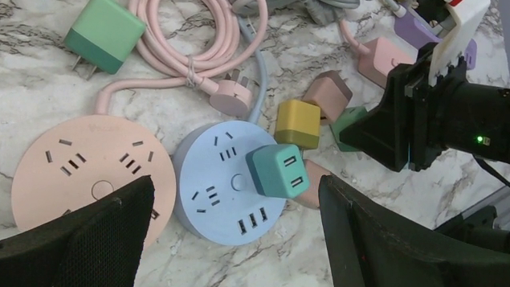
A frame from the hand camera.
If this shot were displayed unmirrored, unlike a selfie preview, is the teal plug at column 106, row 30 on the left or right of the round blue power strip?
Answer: Left
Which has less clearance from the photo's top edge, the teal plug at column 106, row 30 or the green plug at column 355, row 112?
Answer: The teal plug
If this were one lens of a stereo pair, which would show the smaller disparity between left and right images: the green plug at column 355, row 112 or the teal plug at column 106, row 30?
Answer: The green plug
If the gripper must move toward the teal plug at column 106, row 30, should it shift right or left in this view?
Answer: Left
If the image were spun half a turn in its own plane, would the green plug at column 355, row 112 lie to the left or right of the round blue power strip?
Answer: Left
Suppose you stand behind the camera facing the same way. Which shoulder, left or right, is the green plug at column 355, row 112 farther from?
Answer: Left
